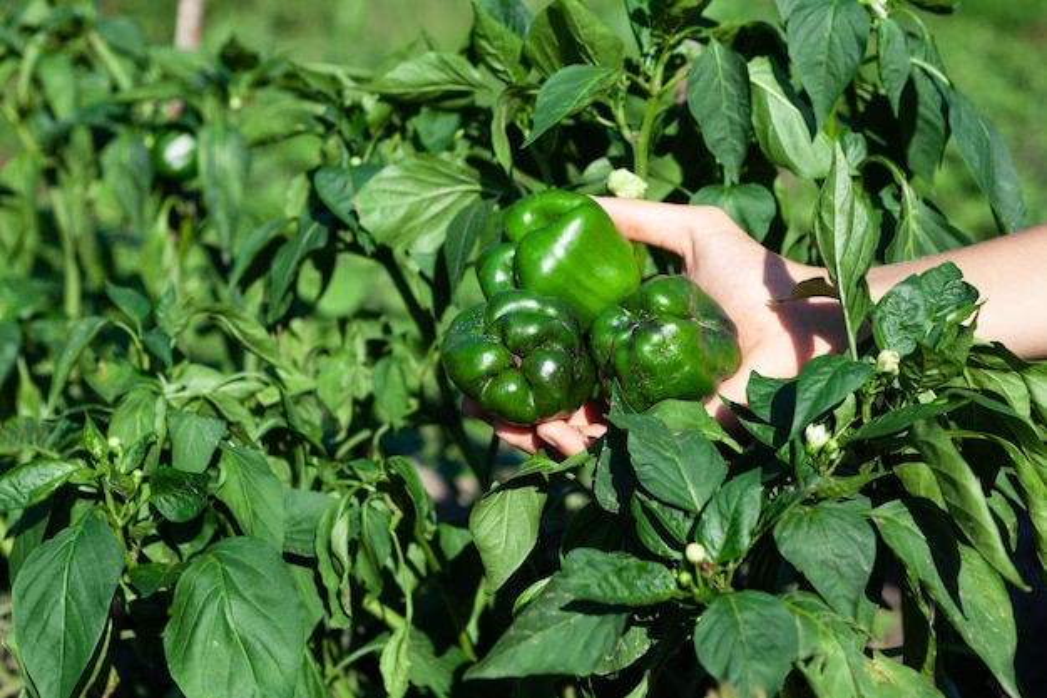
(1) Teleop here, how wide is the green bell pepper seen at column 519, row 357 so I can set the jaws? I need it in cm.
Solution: 7.6 cm
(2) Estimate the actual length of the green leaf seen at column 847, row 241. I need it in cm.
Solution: 8.6 cm
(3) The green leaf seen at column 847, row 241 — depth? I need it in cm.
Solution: 71.6 cm
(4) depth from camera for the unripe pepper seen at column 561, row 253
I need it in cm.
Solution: 87.3 cm
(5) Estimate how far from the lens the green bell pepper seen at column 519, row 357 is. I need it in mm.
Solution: 857 mm
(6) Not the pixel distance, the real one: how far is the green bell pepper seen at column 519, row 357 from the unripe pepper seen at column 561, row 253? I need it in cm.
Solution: 5.7 cm
